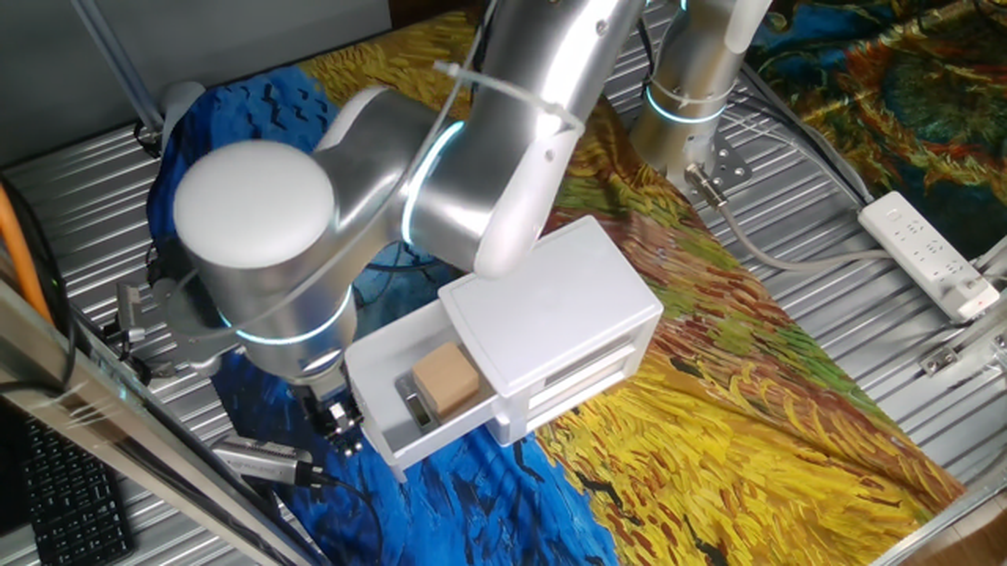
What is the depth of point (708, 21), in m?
0.94
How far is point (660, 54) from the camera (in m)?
1.05
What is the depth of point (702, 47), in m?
0.98
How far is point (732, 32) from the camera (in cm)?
93.7
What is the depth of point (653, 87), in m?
1.09
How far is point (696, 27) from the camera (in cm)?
96.3
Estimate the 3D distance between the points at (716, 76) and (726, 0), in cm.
13.4
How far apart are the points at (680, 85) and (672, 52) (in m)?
0.05
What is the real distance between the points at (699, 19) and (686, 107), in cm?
15.1
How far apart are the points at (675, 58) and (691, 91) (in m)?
0.06
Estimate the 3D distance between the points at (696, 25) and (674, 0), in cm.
4.5
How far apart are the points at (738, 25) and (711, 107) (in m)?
0.17
